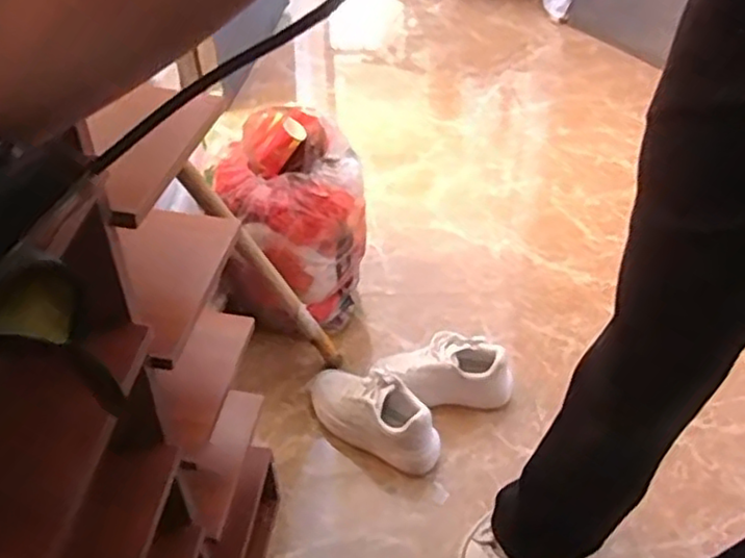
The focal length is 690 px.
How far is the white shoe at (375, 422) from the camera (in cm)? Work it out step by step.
Edges: (309, 383), (440, 451)
Actual size across the view ≈ 22.3 cm
Size in the image = sqrt((440 - 309)^2 + (451 - 383)^2) = 148 px
Depth = focal length * actual size / size in the image = 690 * 22.3 / 148 = 104.0 cm
